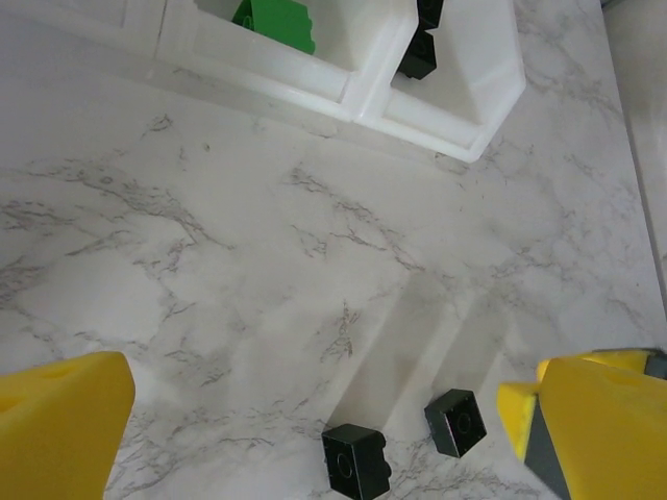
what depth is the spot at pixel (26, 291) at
The spot at pixel (26, 291) sits about 176 mm away.
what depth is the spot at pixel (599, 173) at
The spot at pixel (599, 173) sits about 519 mm away.
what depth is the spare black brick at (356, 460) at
The spare black brick at (356, 460) sits about 211 mm away.
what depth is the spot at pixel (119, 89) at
The spot at pixel (119, 89) sits about 215 mm away.
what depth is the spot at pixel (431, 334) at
The spot at pixel (431, 334) sits about 301 mm away.
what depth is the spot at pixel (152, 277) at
The spot at pixel (152, 277) sits about 205 mm away.
